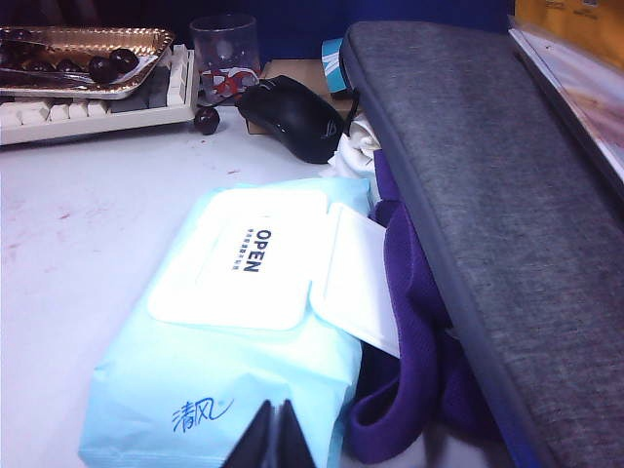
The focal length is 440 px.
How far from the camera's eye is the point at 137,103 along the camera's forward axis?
17.99 inches

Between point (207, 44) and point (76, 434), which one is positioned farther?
point (207, 44)

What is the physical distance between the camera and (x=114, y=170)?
0.432 metres

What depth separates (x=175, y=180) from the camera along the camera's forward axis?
1.360 feet

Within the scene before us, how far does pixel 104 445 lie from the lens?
0.655 ft

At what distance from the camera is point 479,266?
7.36 inches

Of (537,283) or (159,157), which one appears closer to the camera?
(537,283)

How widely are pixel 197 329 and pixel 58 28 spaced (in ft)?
1.571

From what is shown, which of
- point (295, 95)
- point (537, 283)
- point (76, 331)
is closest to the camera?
point (537, 283)

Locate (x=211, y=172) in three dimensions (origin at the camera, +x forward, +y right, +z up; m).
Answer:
(0.427, -0.102, 0.058)

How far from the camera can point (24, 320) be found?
11.14 inches

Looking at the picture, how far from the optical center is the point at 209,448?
194 mm

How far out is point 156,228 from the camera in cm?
35.7

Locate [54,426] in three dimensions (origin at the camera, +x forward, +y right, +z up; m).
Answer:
(0.227, -0.134, -0.099)

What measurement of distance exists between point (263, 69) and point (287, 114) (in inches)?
7.78

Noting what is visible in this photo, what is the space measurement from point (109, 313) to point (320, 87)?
0.375 m

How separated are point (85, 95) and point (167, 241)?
21.4 centimetres

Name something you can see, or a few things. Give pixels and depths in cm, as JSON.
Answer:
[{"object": "light blue pack", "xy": [229, 342], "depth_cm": 21.3}]
